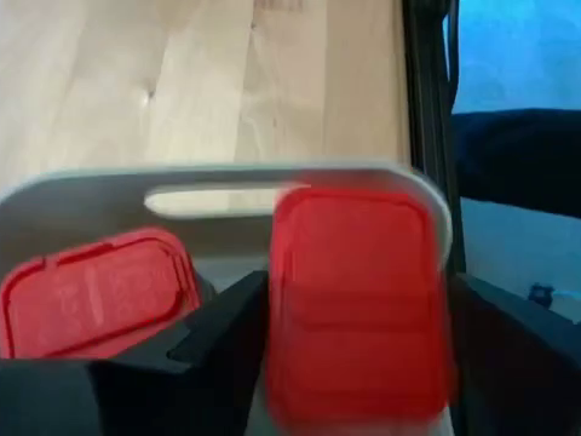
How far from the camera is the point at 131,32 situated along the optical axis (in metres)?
0.231

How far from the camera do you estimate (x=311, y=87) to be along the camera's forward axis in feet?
0.744

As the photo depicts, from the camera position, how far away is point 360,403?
8.9 cm

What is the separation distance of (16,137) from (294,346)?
0.637 feet

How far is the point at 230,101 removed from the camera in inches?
8.70

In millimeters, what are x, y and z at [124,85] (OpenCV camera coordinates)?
(-91, -72, 220)

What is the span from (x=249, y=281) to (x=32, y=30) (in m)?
0.222

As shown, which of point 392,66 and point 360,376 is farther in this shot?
point 392,66

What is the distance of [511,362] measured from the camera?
2.90 inches

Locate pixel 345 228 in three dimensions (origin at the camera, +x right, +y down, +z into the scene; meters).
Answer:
(0.015, 0.003, 0.103)

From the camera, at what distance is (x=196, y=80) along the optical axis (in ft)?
0.735

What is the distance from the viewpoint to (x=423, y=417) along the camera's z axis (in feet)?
0.294

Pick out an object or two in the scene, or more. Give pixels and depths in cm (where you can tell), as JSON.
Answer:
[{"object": "red spice box", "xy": [358, 302], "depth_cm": 9.7}, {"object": "grey tray", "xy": [69, 199]}]

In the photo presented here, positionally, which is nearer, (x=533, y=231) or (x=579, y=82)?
(x=533, y=231)

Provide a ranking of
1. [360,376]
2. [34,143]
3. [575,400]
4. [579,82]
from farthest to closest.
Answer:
[579,82] → [34,143] → [360,376] → [575,400]

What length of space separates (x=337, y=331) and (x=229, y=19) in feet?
0.692

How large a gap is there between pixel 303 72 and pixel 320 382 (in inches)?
7.33

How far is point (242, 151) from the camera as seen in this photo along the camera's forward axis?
0.212 m
